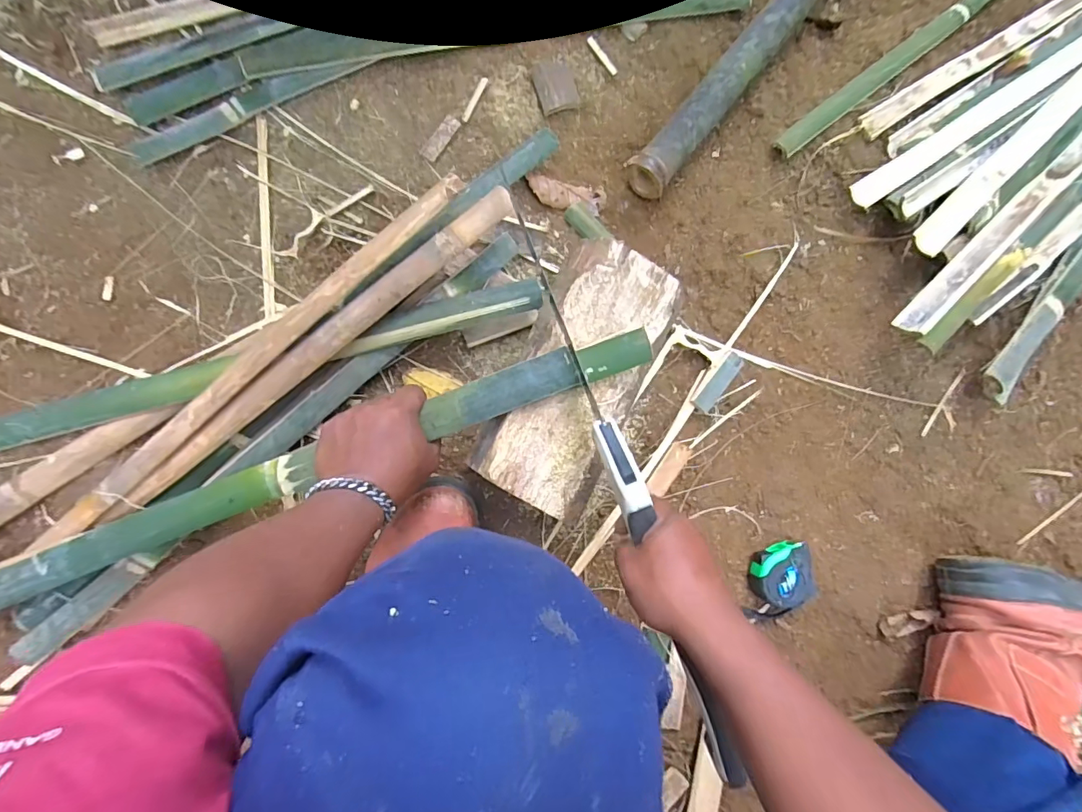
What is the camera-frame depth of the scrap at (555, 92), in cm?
62.6
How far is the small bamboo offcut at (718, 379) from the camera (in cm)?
60.0
